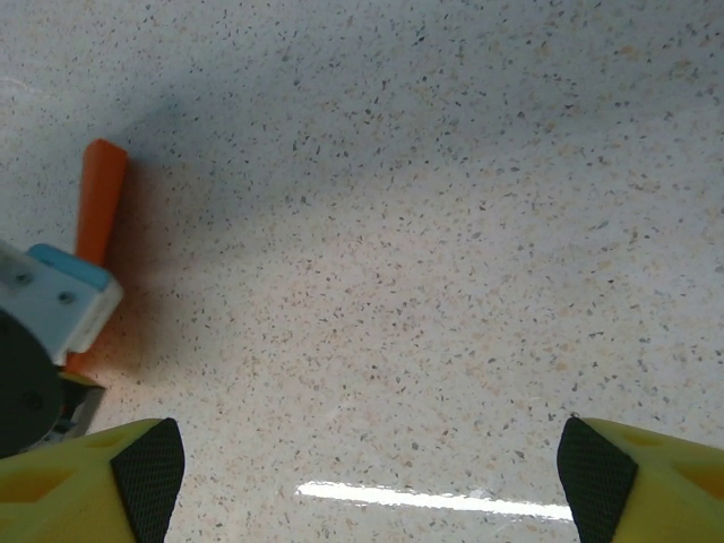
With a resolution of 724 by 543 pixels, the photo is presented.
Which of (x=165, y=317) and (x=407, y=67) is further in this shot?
(x=165, y=317)

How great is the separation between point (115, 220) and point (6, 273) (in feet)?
0.43

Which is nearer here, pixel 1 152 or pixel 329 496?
pixel 329 496

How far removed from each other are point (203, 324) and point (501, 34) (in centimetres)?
23.4

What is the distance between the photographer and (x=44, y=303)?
19.9 cm

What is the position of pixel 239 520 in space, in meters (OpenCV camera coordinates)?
(-0.077, 0.151, 0.271)

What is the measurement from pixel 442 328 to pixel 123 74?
0.949 ft

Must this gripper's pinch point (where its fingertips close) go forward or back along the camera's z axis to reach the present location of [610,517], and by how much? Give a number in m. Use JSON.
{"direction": "back", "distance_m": 0.018}

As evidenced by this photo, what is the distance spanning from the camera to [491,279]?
206 mm

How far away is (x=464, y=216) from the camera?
212mm

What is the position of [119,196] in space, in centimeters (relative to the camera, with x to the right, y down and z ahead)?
(-17.6, -5.8, 31.7)

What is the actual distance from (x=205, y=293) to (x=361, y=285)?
0.11 metres

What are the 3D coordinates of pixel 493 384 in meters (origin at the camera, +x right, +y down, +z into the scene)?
(0.061, 0.050, 0.206)

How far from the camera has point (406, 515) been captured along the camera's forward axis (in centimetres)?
22.4

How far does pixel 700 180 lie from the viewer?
172mm

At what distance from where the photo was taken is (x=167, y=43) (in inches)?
11.67

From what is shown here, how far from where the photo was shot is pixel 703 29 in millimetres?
172

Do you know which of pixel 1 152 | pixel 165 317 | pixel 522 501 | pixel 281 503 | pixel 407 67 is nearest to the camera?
pixel 522 501

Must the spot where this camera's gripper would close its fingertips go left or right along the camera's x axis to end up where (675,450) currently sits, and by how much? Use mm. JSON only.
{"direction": "right", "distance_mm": 50}

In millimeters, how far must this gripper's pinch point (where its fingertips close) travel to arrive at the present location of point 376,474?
155

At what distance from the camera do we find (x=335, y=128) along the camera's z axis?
0.24 meters

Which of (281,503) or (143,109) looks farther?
(143,109)

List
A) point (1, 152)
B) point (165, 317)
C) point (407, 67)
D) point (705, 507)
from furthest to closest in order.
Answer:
point (1, 152) → point (165, 317) → point (407, 67) → point (705, 507)

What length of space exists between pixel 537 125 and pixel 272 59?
0.16 meters

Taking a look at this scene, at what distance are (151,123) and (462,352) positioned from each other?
0.26 meters

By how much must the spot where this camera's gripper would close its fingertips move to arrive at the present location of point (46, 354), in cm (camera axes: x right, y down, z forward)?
(-10.5, -0.9, 5.0)

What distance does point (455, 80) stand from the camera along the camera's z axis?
0.700 ft
